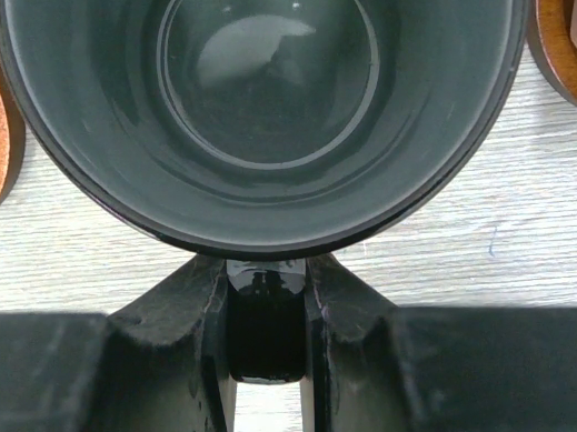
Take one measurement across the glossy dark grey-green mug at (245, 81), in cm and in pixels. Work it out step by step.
True span ≈ 8.6 cm
Endpoints: (9, 81), (510, 81)
Span in the image = 510 - 9 = 501 px
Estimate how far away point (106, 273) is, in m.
0.219
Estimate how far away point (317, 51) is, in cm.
14.9
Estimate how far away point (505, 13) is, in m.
0.083
